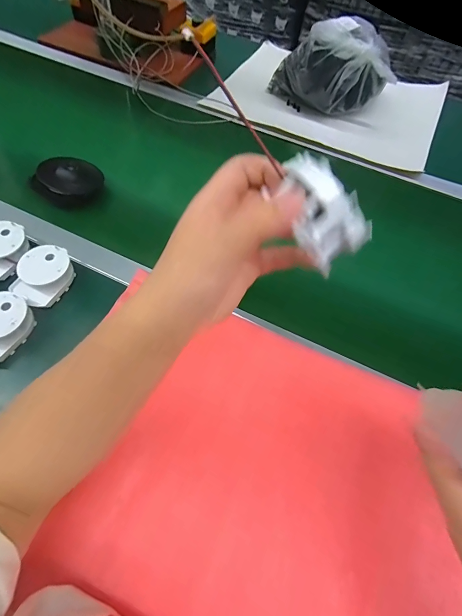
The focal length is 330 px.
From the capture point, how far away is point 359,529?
1.065 feet

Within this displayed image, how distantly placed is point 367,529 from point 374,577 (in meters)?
0.037

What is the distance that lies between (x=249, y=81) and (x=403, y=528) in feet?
2.874

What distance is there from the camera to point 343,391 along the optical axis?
1.226ft

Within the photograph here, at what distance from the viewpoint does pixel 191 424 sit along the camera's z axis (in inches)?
14.41

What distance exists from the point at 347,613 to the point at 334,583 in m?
0.023

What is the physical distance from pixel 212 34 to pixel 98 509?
98.5cm

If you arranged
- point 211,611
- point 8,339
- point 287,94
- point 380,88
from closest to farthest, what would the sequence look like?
point 211,611
point 8,339
point 380,88
point 287,94

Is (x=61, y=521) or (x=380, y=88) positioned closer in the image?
(x=61, y=521)

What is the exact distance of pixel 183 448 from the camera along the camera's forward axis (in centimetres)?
35.8

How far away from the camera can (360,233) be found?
0.182 metres

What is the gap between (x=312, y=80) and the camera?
2.194 ft

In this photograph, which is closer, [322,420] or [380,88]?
[322,420]

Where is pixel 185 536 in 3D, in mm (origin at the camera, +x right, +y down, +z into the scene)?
(-44, 222, 325)

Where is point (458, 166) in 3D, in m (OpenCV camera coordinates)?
(0.446, -0.277, 0.654)

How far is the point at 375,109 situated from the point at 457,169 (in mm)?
239

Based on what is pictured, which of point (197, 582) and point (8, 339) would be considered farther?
point (8, 339)

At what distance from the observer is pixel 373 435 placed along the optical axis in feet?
1.152

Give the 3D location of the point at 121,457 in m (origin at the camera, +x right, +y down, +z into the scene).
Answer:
(-0.111, 0.152, 0.340)

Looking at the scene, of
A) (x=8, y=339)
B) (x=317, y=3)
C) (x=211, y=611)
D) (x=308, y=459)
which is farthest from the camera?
(x=317, y=3)

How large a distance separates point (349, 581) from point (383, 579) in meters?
0.031

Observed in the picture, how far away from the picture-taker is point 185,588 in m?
0.303

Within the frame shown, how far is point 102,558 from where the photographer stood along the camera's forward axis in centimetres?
30.3
